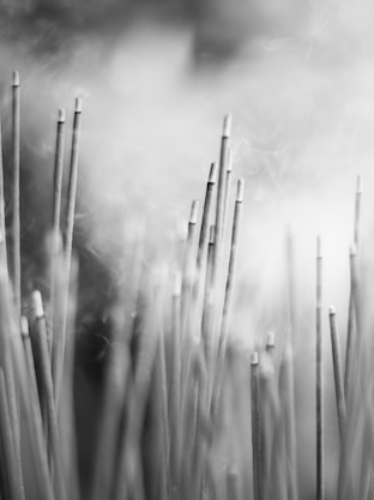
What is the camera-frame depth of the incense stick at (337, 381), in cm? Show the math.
Opposite edges: (332, 307), (344, 434)
Physical size across the line of sight ≈ 5.6 cm
Size in pixels = √((344 − 332)² + (434 − 307)²) = 128 px
Focal length ≈ 1980 px
Distance = focal length × physical size / size in pixels = 1980 × 5.6 / 128 = 86.6 cm
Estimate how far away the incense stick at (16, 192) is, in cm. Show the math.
Opposite edges: (14, 71), (16, 307)
Physical size across the line of sight ≈ 10.3 cm
Size in pixels = √((16 − 14)² + (307 − 71)²) = 236 px
Distance = focal length × physical size / size in pixels = 1980 × 10.3 / 236 = 86.4 cm
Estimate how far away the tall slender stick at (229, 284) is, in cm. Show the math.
Opposite edges: (241, 179), (212, 418)
Physical size across the line of sight ≈ 10.6 cm
Size in pixels = √((241 − 212)² + (418 − 179)²) = 241 px
Distance = focal length × physical size / size in pixels = 1980 × 10.6 / 241 = 87.1 cm
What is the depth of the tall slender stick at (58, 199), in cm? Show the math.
Opposite edges: (61, 108), (52, 314)
Physical size across the line of sight ≈ 9.0 cm
Size in pixels = √((61 − 52)² + (314 − 108)²) = 206 px
Distance = focal length × physical size / size in pixels = 1980 × 9.0 / 206 = 86.5 cm
